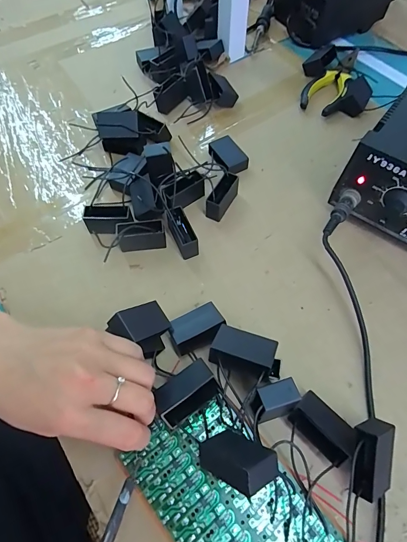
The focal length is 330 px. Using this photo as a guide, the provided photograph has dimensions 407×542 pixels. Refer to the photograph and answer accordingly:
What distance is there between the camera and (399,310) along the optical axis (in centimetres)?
32.6

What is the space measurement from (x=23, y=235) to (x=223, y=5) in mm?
405

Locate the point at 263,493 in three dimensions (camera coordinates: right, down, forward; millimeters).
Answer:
(44, 163, 244)

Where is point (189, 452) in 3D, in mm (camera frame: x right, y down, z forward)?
(-11, 140, 258)

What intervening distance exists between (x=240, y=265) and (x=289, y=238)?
2.51 inches

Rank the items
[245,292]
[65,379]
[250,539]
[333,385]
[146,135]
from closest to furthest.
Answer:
[65,379] < [250,539] < [333,385] < [245,292] < [146,135]

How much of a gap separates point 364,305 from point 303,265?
0.07 meters

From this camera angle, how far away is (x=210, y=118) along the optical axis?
462 mm

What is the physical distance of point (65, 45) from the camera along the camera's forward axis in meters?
0.53

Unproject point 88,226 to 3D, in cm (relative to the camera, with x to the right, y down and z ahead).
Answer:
(-11.9, -4.7, 34.7)

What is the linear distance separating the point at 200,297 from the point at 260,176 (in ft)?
0.58

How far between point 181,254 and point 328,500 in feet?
0.81

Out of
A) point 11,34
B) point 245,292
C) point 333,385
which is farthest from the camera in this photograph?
point 11,34

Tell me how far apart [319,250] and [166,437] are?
23.2 cm

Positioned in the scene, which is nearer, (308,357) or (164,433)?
(164,433)

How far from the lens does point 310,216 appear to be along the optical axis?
1.235 ft

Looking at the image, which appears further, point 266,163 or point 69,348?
point 266,163

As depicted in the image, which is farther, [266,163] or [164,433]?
[266,163]

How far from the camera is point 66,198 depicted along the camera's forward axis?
394 mm

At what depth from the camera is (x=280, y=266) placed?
350 mm

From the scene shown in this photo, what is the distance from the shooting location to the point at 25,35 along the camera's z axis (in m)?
0.55

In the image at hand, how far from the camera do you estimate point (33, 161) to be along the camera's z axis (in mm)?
420

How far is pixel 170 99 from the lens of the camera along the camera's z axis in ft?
1.48
